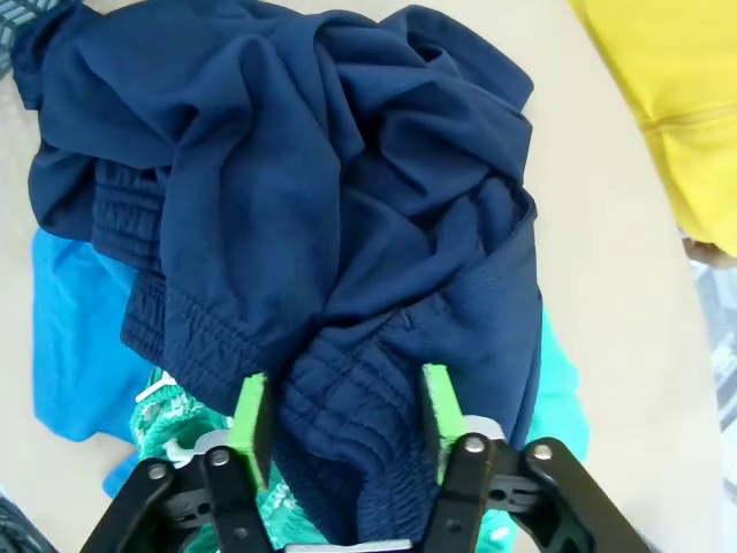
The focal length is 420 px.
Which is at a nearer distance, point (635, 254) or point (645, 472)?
point (635, 254)

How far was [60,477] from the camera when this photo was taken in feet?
0.796

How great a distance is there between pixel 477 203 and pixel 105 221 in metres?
0.159

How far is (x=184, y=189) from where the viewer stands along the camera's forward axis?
0.128 meters

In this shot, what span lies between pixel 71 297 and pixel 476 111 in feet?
0.793

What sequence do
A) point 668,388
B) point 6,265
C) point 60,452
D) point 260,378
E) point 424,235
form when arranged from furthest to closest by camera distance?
point 668,388
point 60,452
point 6,265
point 424,235
point 260,378

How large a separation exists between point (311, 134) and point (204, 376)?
0.290 ft

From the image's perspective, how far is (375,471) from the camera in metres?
0.126

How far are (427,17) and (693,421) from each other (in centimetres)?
39.1

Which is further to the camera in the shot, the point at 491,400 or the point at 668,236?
the point at 668,236

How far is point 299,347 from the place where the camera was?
136 mm

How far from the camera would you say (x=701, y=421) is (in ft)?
0.959

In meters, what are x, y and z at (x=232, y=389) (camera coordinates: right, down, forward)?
(-0.045, 0.033, 0.131)

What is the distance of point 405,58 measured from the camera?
0.496 ft

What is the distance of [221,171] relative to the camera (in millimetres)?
132

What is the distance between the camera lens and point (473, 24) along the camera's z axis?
0.218 m

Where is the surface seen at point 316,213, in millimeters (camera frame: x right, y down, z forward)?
(-17, -24, 133)

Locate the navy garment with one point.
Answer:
(301, 207)
